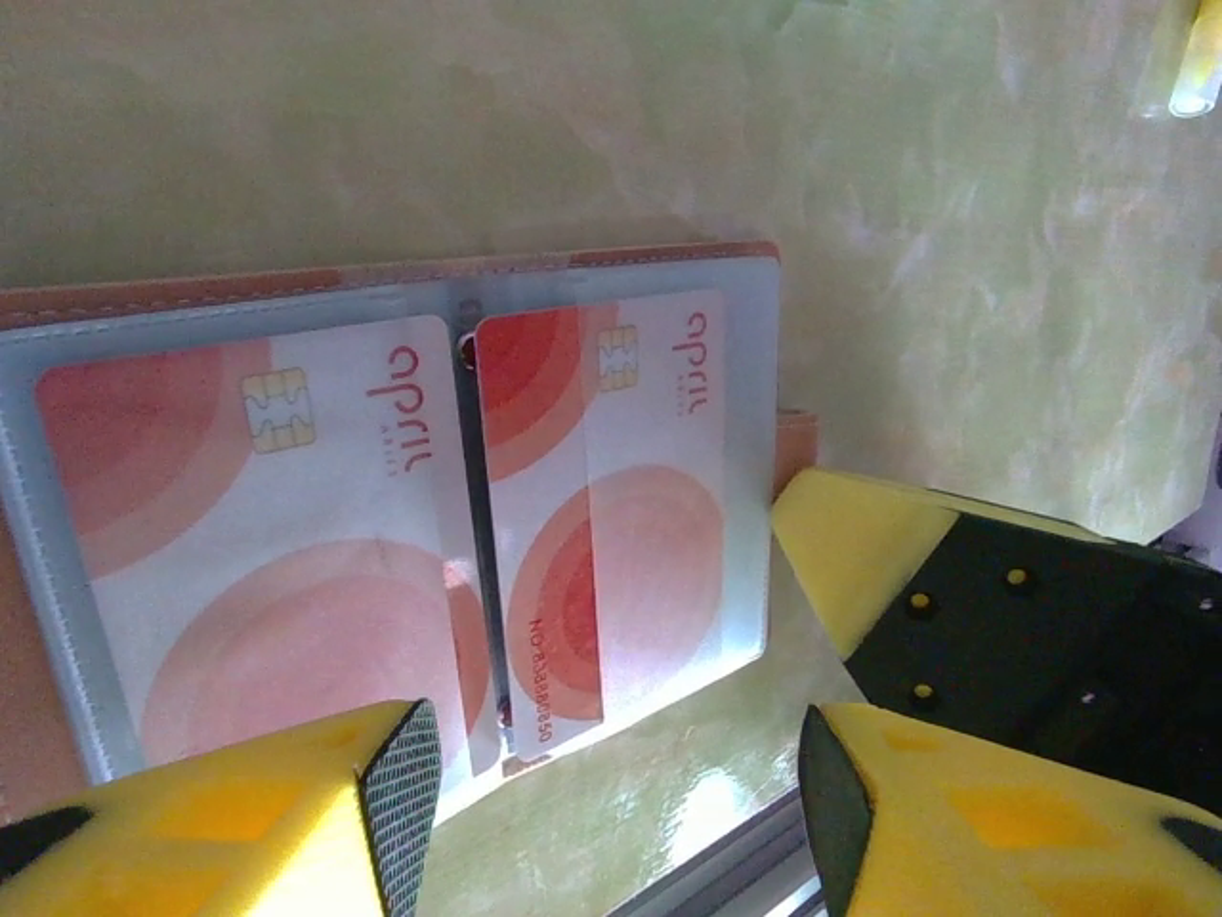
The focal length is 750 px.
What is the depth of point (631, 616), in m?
0.152
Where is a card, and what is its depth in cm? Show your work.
Pixel: (270, 507)
Opposite edges: (94, 595), (473, 546)
Size in the image = √((473 − 94)² + (595 − 546)²) = 382 px
True size ≈ 5.4 cm
Depth = focal length × true size ÷ size in the image = 750 × 5.4 ÷ 382 = 10.6 cm
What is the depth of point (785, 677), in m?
0.216
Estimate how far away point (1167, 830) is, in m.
0.060
